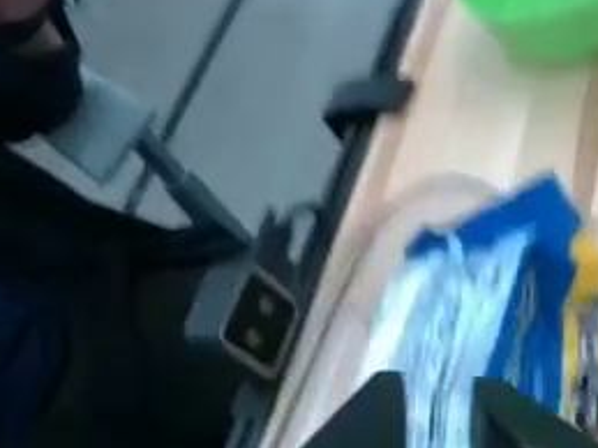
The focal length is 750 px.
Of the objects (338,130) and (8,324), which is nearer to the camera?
(338,130)

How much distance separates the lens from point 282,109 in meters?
2.27

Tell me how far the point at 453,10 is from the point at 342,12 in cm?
198.0

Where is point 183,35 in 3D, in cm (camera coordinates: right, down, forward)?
(-42.1, -69.7, 291.0)

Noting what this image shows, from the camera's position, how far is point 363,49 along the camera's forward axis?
2.20 metres

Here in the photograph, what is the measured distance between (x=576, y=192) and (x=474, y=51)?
13.6 centimetres

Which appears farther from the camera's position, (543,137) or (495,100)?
(495,100)

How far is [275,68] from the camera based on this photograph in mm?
2424

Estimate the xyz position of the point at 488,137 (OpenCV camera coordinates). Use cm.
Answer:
(10.3, -4.7, 40.2)

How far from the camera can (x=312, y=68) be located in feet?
7.55

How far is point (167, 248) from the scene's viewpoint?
889 mm

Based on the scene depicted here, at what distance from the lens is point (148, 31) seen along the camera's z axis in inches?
122.04

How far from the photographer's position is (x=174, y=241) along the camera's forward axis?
2.995 ft

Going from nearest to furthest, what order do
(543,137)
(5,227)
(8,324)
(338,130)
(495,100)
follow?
(543,137) → (495,100) → (338,130) → (8,324) → (5,227)

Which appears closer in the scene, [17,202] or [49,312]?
[49,312]

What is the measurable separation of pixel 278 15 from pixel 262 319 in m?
2.36

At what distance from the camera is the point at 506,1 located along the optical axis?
44.2 cm

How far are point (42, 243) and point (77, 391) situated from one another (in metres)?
0.17

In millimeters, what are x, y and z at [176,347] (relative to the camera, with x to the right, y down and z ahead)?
(-121, 125, 764)

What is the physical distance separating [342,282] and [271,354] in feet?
0.18

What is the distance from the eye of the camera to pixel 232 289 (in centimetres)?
36.8

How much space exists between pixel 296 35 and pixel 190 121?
17.45 inches

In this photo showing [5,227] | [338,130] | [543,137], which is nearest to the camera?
[543,137]
